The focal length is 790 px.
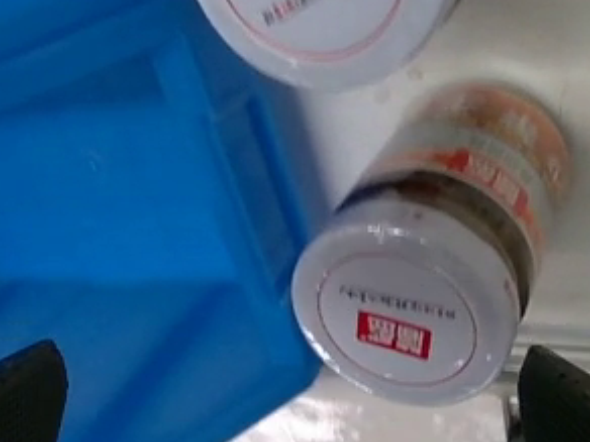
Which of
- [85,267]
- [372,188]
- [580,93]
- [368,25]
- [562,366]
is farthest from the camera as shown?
[85,267]

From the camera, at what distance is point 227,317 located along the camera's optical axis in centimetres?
34.0

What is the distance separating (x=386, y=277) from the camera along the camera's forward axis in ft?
0.661

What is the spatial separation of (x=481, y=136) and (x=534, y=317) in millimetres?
105

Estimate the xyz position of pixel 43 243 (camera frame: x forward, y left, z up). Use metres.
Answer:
(0.409, 0.128, -0.012)

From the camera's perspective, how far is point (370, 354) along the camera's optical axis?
0.715ft

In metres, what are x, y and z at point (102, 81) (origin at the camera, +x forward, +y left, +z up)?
(0.333, 0.079, 0.057)

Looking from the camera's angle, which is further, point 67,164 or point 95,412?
point 67,164

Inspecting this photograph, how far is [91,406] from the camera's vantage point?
0.312 m

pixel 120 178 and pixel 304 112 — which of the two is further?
pixel 120 178

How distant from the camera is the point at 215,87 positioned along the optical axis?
0.825 feet

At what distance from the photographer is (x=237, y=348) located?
0.317m

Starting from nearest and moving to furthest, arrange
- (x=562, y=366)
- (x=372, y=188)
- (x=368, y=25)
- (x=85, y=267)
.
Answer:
(x=562, y=366) < (x=368, y=25) < (x=372, y=188) < (x=85, y=267)

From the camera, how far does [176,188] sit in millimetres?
348

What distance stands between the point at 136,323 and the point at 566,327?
0.186 m

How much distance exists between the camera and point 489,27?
253mm

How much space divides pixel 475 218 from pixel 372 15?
0.060 m

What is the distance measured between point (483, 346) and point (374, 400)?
0.169 meters

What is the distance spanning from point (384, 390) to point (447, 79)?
0.359 ft

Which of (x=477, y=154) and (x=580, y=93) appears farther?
(x=580, y=93)

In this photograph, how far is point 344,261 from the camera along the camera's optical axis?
206mm

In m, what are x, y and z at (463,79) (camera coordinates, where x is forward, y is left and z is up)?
(0.266, -0.057, 0.047)

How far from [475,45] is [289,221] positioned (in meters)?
0.088
